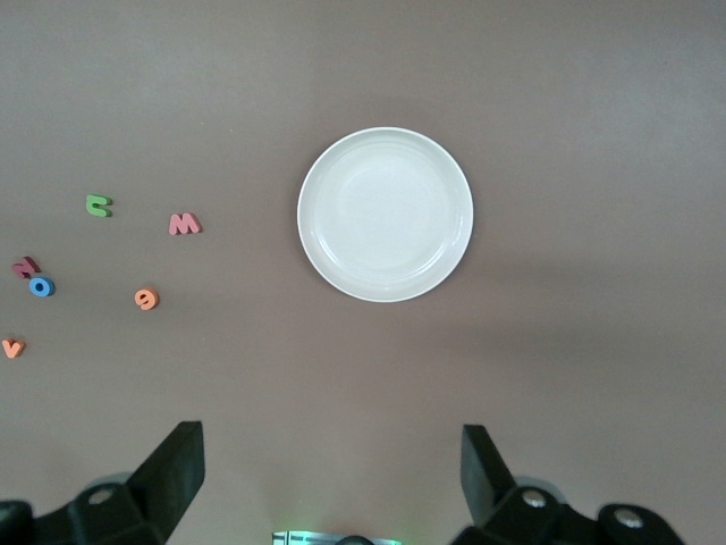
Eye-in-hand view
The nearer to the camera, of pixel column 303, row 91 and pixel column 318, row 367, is pixel column 303, row 91.
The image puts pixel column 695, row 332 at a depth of 54.7 centimeters.
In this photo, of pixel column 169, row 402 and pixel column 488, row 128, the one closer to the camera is pixel column 488, row 128.
